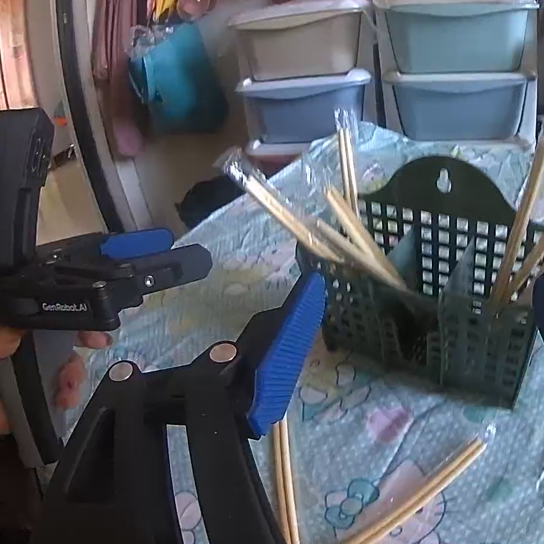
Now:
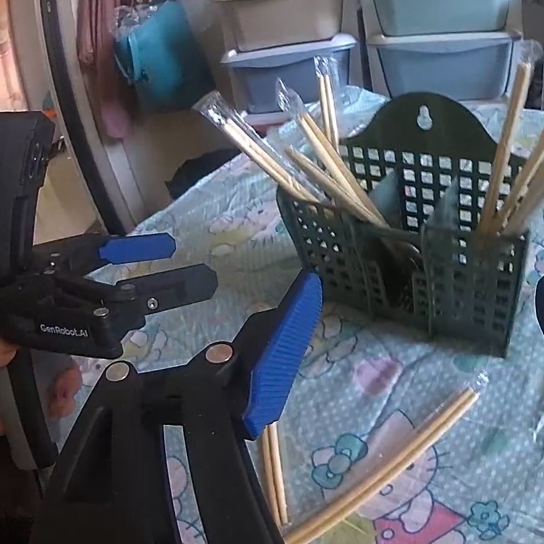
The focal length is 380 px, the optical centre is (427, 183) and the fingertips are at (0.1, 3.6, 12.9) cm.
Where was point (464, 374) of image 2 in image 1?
[473, 425]
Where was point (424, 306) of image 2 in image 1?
[437, 361]
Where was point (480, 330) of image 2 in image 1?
[490, 386]
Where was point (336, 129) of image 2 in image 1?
[355, 183]
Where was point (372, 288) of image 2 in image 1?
[387, 341]
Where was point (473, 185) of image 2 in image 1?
[489, 246]
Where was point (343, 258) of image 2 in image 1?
[360, 313]
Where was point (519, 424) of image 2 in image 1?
[523, 473]
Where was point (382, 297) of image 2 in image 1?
[397, 350]
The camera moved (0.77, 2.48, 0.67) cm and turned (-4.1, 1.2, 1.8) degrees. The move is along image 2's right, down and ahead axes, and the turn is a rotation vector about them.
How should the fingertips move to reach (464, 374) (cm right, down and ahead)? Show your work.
Same point in image 1: (473, 425)
Lens distortion: too large to triangulate
Depth by eye ≈ 24.0 cm
Right of the camera ≈ 2.6 cm
Down from the camera ≈ 13.3 cm
From the fingertips = (right, down, depth) − fingertips = (2.6, 13.3, 24.0) − (0.1, 3.6, 12.9) = (2.5, 9.7, 11.1) cm
Is that point where the fingertips would close? no
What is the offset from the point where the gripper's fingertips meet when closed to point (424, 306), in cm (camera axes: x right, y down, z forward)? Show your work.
Same point in image 1: (437, 361)
Lens distortion: too large to triangulate
Depth by eye ≈ 26.3 cm
Right of the camera ≈ -0.2 cm
Down from the camera ≈ 8.9 cm
From the fingertips = (right, down, depth) − fingertips = (-0.2, 8.9, 26.3) − (0.1, 3.6, 12.9) = (-0.3, 5.3, 13.4) cm
Is that point where the fingertips would close? no
